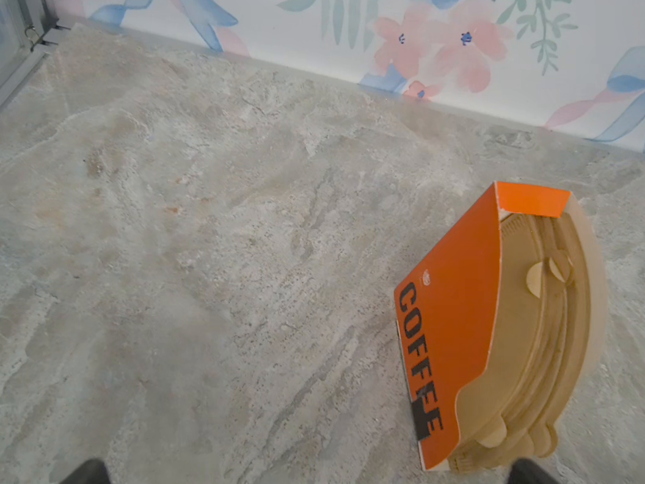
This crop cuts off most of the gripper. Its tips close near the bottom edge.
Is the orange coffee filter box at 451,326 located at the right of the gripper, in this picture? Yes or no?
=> yes
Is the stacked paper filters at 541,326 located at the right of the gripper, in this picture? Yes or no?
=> yes
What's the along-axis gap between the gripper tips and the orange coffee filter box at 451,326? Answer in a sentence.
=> The along-axis distance from the fingertips to the orange coffee filter box at 451,326 works out to 4.9 inches.
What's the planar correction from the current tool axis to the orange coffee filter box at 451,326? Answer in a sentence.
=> To line the gripper up with the orange coffee filter box at 451,326 in its own frame, it should move 3.2 inches to the right and 2.1 inches down.
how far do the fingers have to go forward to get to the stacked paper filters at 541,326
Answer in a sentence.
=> The gripper's remaining advance to be level with the stacked paper filters at 541,326 is 4.7 inches.
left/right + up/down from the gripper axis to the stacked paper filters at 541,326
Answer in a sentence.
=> Aligning the claw with the stacked paper filters at 541,326 in the tool frame takes 5.1 inches to the right and 2.0 inches down.
